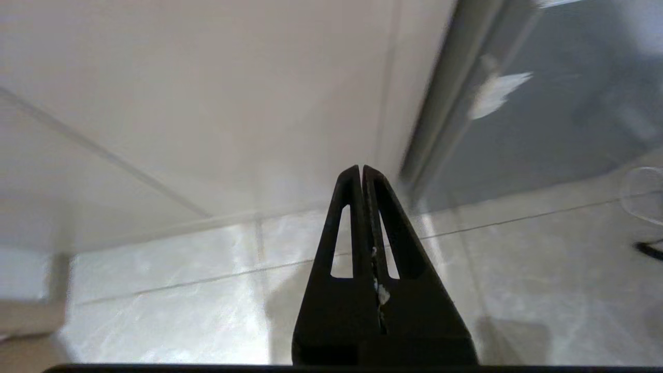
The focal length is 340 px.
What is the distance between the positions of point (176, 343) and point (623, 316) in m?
1.170

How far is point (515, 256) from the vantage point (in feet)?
3.073

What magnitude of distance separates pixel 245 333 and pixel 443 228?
62.9 centimetres

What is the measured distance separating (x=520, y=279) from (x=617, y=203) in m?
0.366

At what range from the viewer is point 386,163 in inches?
27.18

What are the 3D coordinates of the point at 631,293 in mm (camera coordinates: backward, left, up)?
(-874, -771, -266)

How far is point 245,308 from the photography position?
0.955 m

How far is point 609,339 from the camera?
843 mm

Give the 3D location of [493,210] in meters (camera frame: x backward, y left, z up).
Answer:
(-0.989, -0.470, -0.056)

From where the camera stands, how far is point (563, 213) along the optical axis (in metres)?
0.966

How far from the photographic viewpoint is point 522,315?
883mm

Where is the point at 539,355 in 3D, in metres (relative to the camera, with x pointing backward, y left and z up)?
(-0.848, -0.520, -0.412)

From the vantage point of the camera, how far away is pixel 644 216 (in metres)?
0.940

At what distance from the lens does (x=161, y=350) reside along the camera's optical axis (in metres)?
0.931

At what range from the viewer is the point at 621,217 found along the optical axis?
3.102 ft

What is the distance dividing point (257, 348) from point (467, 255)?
2.069ft

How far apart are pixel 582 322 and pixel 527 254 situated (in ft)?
0.662

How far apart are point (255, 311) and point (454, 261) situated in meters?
0.572
